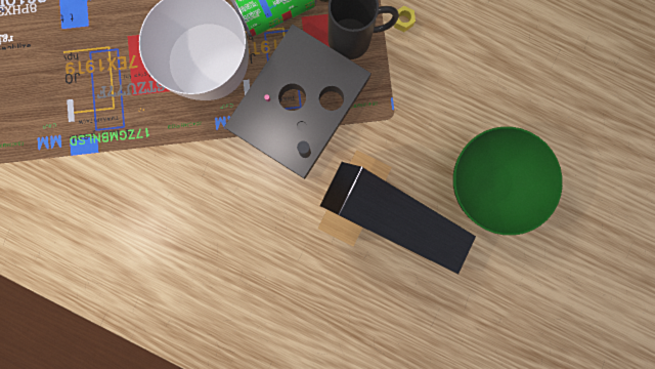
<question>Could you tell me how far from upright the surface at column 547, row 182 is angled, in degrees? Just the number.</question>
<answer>27</answer>
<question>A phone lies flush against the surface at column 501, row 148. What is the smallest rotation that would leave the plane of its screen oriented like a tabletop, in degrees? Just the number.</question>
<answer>43</answer>
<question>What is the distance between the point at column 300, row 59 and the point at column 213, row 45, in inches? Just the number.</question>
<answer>6</answer>
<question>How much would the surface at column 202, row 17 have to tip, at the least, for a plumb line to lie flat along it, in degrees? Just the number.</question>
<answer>15</answer>
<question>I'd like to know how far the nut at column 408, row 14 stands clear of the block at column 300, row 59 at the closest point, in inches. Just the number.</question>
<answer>4</answer>
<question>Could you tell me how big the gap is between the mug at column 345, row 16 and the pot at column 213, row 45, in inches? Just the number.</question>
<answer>5</answer>
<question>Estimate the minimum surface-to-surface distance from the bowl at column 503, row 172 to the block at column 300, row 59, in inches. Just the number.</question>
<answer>7</answer>
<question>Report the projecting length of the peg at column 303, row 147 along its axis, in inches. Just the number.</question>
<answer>2</answer>
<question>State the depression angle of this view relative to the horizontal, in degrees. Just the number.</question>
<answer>86</answer>
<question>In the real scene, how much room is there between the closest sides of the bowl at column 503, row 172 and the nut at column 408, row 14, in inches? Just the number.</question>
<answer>8</answer>
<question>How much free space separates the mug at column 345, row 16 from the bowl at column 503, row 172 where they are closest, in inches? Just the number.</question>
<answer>8</answer>
